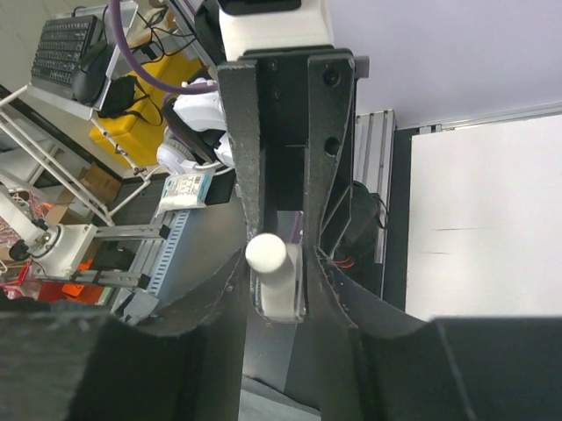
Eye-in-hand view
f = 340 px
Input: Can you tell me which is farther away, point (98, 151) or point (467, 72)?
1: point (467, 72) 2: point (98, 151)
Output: 2
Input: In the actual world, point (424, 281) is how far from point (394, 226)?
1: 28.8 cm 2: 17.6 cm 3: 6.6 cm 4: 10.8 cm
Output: 4
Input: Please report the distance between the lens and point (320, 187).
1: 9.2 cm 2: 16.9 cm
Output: 2
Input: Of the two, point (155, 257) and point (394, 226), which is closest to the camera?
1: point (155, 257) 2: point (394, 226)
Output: 2
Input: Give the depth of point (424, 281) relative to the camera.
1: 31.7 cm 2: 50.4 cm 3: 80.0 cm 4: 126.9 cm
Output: 2
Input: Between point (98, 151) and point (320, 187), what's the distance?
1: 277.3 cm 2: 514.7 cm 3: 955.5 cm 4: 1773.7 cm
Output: 1
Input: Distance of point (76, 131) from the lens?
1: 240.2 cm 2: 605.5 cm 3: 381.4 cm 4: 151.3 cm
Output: 1
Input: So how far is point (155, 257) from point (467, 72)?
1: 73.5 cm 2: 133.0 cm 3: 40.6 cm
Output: 1
